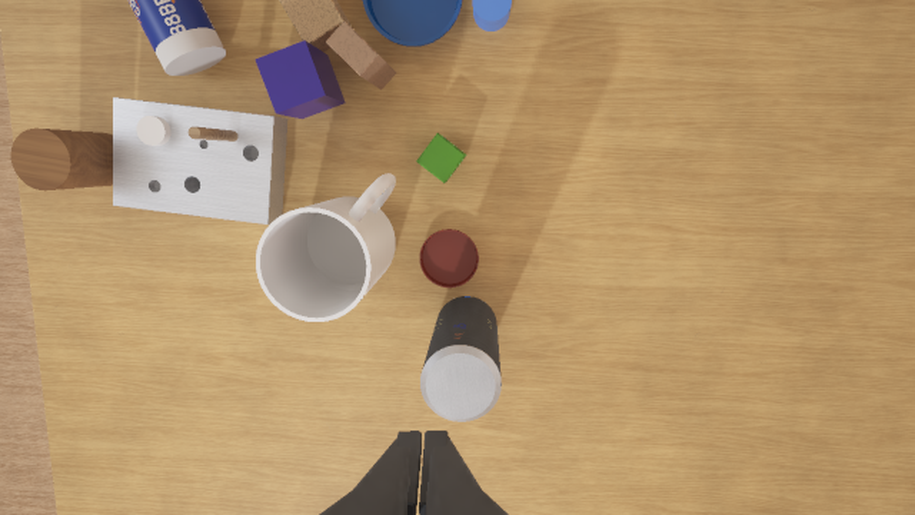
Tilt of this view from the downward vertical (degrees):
11
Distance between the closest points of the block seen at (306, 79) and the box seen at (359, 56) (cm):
1.8
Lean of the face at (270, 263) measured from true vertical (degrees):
0
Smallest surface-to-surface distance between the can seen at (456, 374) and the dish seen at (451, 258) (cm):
1.0
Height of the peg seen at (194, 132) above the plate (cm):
5.9
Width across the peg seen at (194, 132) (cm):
0.8
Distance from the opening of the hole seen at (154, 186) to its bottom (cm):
0.8
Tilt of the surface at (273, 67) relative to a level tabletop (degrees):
0
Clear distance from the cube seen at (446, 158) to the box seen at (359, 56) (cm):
5.9
